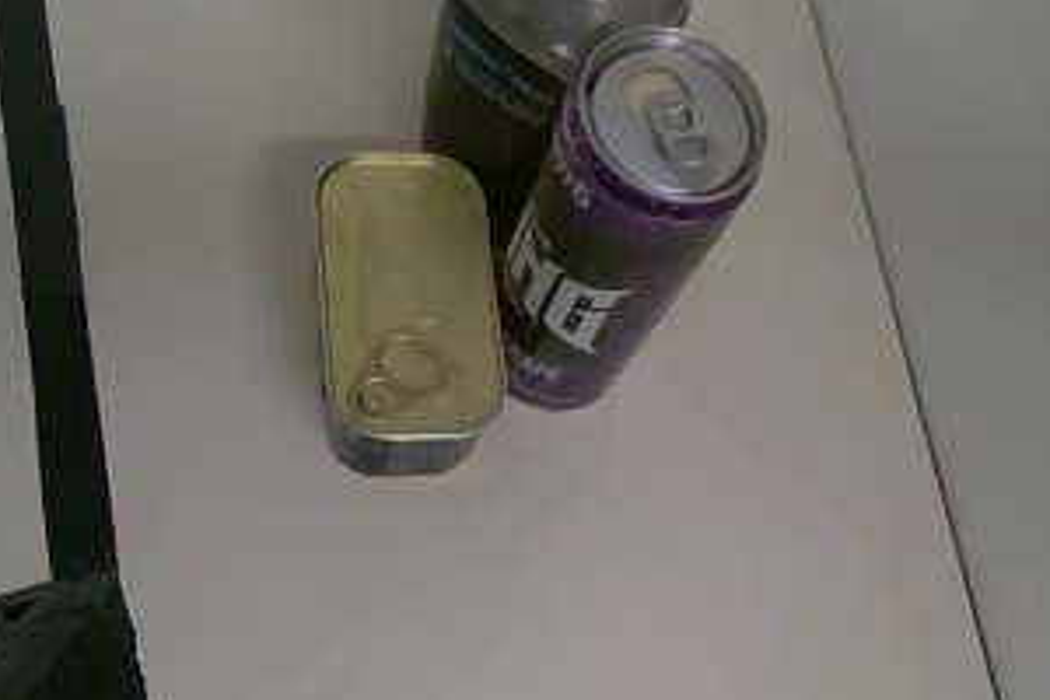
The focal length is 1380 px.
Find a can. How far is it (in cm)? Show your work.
Location: (663, 124)
Endpoints: (537, 182), (699, 264)
Apparent size = sqrt((699 - 537)^2 + (264 - 182)^2) = 182 px
Physical size ≈ 5.2 cm
Distance = focal length * physical size / apparent size = 1380 * 5.2 / 182 = 39.4 cm
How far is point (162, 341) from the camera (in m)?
0.461
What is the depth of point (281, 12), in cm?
51.2
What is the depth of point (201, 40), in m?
0.498
